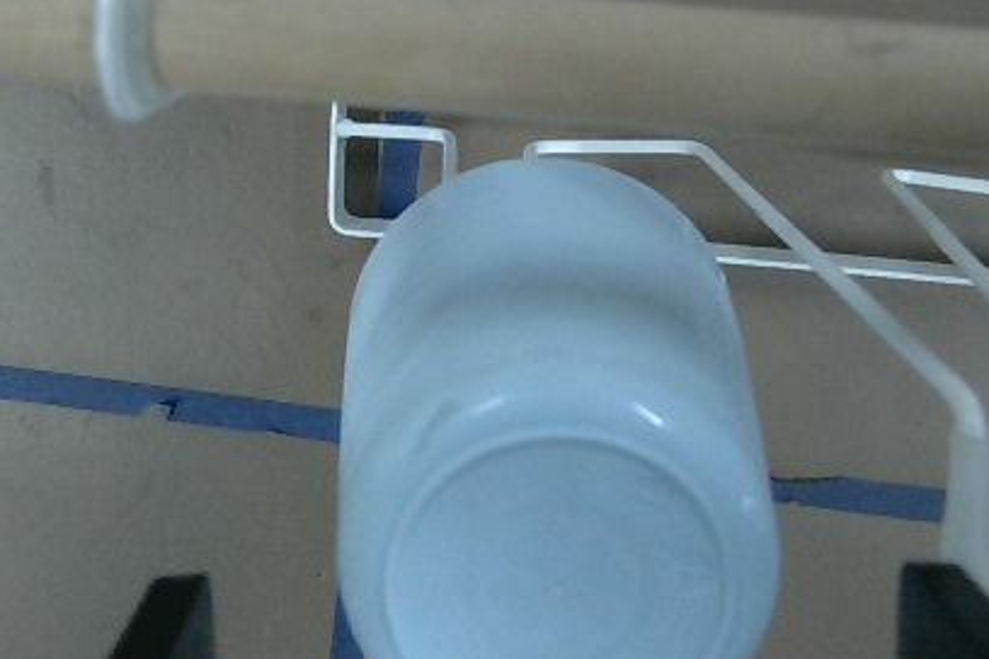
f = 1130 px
Prompt: Does the wooden rod at 873,86 lie closer than 7 in to the tips of the claw?
(1) No
(2) Yes
Response: 2

